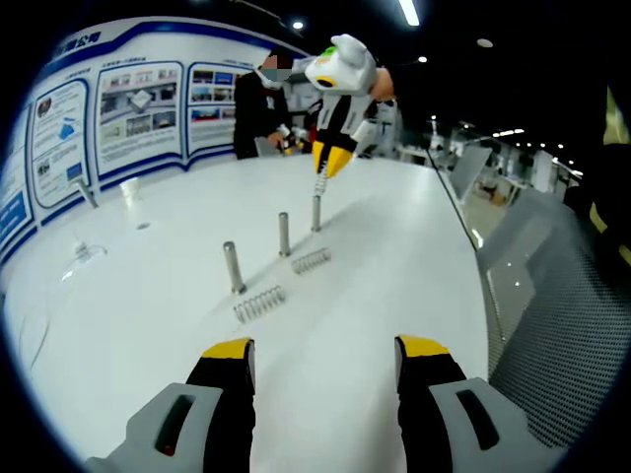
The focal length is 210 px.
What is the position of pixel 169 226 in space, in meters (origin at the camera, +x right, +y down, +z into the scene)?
(-0.301, -0.032, 0.337)

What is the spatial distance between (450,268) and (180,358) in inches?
13.09

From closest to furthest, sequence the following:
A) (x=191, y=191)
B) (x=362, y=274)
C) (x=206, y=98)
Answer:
(x=362, y=274), (x=191, y=191), (x=206, y=98)

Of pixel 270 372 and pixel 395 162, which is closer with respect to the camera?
pixel 270 372

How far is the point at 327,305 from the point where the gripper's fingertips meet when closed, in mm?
83

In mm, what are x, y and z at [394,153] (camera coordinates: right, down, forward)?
(1316, -1580, 3311)

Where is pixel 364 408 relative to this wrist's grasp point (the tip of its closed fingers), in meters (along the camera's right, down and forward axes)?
(0.027, 0.056, -0.007)

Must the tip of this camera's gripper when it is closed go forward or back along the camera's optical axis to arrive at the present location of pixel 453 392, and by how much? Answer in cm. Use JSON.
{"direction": "back", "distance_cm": 6.7}

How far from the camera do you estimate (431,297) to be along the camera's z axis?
0.684 ft

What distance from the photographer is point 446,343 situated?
0.15 m

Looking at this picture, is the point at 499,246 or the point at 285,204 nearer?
the point at 499,246

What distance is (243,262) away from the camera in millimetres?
254

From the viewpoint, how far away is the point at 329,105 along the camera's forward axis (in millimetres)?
258

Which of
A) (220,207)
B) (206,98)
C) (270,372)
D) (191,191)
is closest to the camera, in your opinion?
(270,372)

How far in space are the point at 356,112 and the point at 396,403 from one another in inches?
12.22

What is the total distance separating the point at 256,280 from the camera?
226 mm

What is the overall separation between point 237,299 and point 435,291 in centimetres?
22.2

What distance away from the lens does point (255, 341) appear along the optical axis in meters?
0.16

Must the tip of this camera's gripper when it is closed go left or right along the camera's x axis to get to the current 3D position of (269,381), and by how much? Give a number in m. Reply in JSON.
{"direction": "left", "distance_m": 0.041}

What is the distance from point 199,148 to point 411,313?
2.43 metres

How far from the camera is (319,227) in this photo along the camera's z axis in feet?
1.09

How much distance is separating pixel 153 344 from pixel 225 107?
259.4 centimetres

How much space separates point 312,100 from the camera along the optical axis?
2.27 metres

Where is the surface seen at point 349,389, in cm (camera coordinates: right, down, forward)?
(2.1, 10.6, 12.3)

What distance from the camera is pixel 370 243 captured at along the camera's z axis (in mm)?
309

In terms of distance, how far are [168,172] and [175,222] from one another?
74.71 inches
